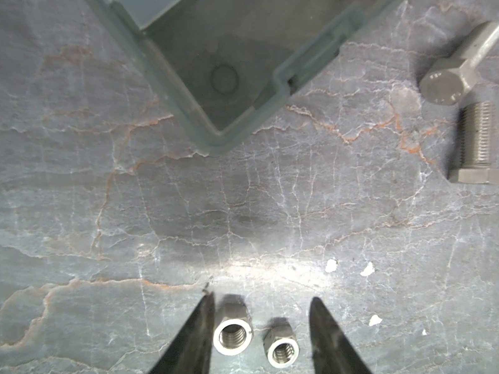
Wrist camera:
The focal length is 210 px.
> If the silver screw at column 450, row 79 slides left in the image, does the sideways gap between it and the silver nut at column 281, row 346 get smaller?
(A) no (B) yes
B
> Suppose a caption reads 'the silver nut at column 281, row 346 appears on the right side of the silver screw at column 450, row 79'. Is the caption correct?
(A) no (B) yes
A
